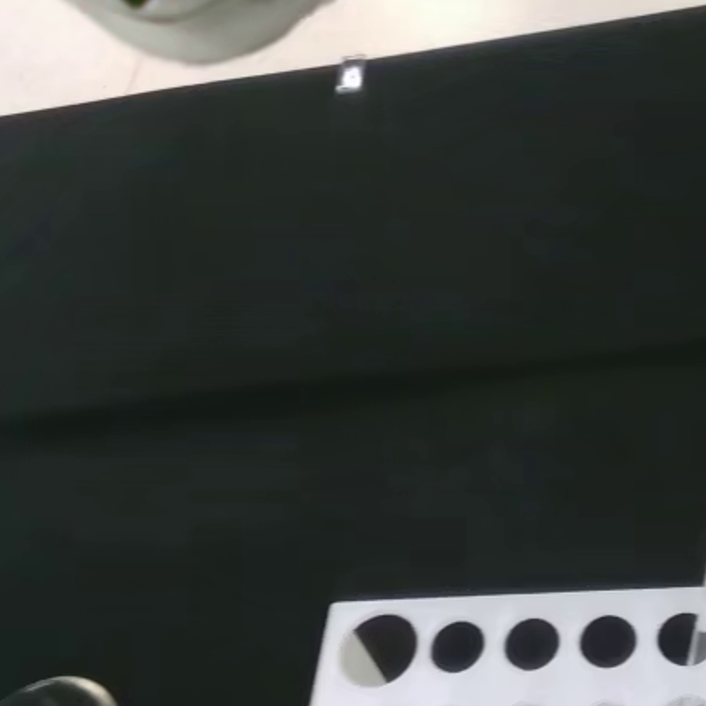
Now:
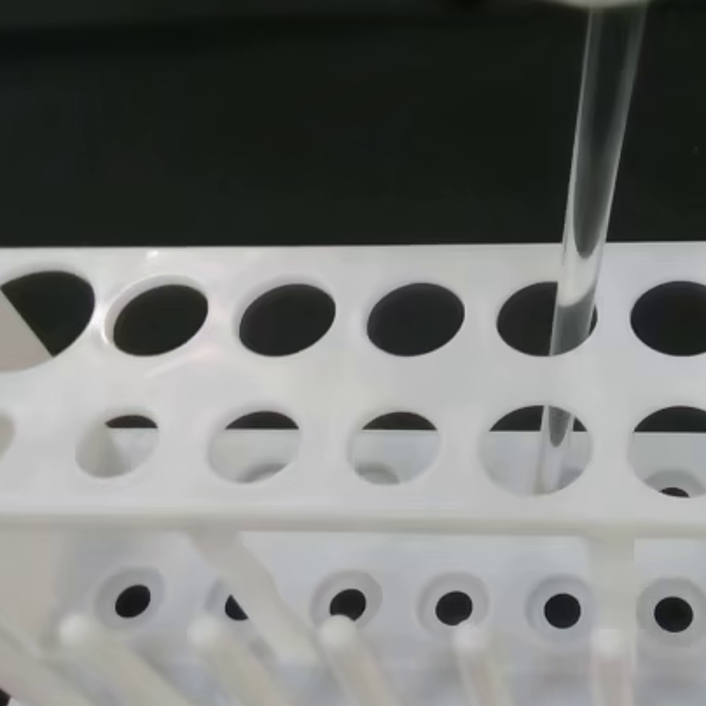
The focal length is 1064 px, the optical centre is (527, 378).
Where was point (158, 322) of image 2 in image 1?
hidden
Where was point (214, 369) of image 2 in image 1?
[495, 680]
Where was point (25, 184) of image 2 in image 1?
[301, 501]
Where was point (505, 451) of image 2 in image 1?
hidden
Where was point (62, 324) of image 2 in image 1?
hidden
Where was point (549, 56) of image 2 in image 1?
[651, 382]
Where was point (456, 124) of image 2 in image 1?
[591, 440]
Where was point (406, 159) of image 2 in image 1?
[559, 469]
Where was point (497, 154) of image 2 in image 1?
[622, 463]
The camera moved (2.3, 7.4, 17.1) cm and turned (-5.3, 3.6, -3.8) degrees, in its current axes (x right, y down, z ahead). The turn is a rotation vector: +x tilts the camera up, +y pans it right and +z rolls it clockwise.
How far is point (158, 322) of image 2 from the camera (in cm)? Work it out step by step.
In image 1: hidden, so can't triangulate
Depth by eye ≈ 34.5 cm
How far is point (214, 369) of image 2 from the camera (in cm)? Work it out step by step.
In image 1: (495, 680)
Lens distortion: small
With the camera's turn undone = (495, 680) rotated by (5.3, -3.6, 3.8) degrees = (413, 572)
Disparity in y = 572 − 369 = 203 px
Pixels from centre = 572 − 378 = 194 px
Depth = (focal length × move down − pixels from centre × move ahead) / disparity = (1064 × 7.4 − 194 × 17.1) / 203 = (7873.6 − 3317.4) / 203 = 4556.2 / 203 = 22.4 cm
